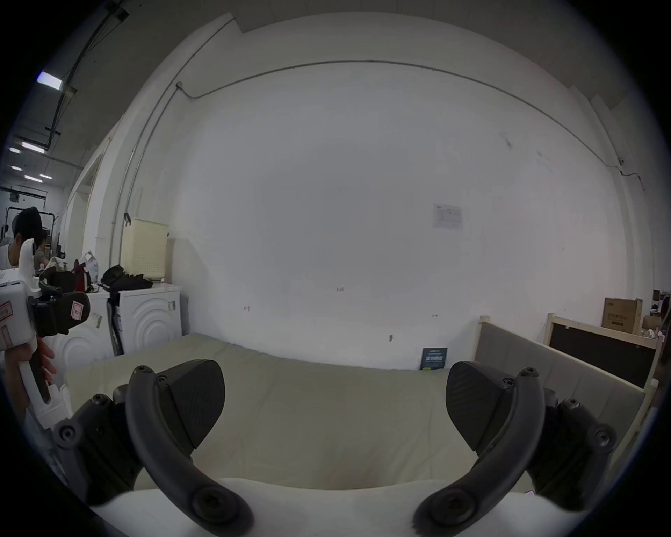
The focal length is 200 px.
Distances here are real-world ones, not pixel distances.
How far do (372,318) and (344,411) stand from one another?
604 millimetres

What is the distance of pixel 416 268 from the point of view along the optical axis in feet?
3.753

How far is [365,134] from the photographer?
47.95 inches

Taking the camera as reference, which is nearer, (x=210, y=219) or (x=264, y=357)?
(x=264, y=357)

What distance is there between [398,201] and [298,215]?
2.149ft

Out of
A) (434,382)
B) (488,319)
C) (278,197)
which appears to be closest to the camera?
(434,382)

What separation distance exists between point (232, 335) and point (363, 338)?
949mm

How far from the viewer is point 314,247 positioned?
1.236m

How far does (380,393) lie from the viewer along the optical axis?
0.805 metres

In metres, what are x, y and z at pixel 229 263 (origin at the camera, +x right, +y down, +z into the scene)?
(-0.777, -0.038, 1.321)

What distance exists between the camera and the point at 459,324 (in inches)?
42.79

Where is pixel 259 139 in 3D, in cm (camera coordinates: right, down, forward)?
(-62.9, -107.0, 133.6)

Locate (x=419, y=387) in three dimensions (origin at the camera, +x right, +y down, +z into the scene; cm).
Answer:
(43.0, 60.7, 83.7)

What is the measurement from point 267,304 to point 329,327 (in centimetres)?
43.9

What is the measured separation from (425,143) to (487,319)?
4.192ft

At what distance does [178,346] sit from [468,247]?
1.972 metres

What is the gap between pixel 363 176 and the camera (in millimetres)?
1209

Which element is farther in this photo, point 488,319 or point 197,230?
point 197,230

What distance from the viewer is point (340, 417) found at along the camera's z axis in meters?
0.625

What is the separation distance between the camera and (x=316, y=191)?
125.0cm

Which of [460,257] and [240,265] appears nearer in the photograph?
[460,257]

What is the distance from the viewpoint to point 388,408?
0.683 metres

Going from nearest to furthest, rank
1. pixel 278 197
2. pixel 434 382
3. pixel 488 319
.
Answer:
pixel 434 382 < pixel 488 319 < pixel 278 197
